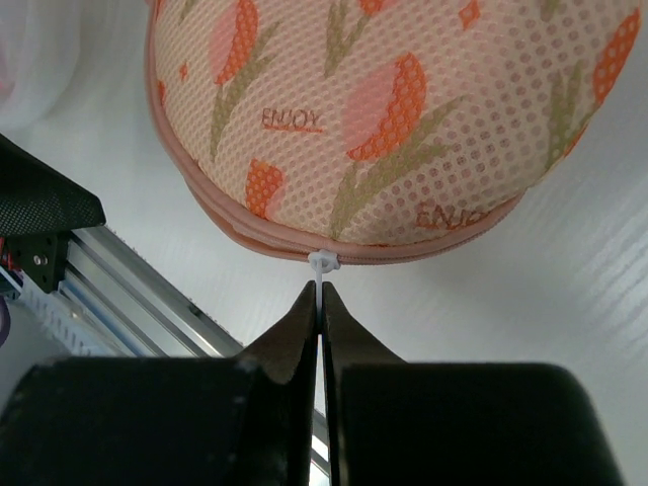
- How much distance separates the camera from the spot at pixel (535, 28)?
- Depth: 0.091 m.
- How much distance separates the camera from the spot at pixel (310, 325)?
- Depth: 0.100 m.
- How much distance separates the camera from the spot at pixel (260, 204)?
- Depth: 0.128 m.
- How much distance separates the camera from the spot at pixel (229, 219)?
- Depth: 0.138 m.
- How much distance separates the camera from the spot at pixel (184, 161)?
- Depth: 0.150 m.
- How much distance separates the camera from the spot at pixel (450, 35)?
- Depth: 0.098 m.
